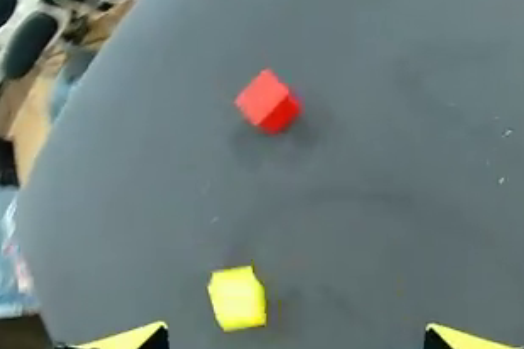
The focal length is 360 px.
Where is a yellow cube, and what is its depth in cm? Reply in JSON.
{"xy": [238, 297], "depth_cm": 24.7}
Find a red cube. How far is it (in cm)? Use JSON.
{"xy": [268, 105], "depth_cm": 24.5}
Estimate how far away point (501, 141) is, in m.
0.21
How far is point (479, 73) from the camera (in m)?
0.22
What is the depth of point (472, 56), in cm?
22.5
